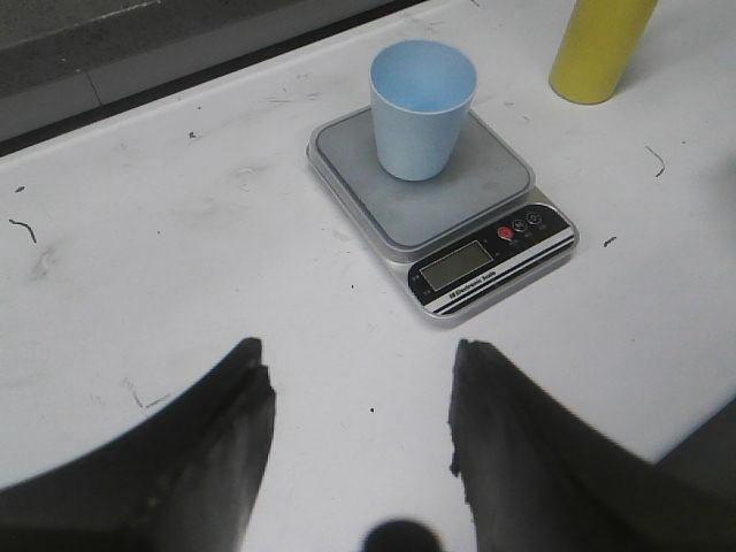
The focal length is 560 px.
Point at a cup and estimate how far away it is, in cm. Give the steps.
Position in the image: (422, 79)
Opposite edges: (423, 40), (423, 178)
Size in pixels = 178 - 40 = 138 px
Real size ≈ 9.9 cm
Distance = focal length * real size / size in pixels = 560 * 9.9 / 138 = 40.2 cm
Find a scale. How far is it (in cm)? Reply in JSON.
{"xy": [468, 235], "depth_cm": 43.3}
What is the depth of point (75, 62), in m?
0.467
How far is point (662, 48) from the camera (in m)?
0.606
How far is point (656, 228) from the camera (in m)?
0.470
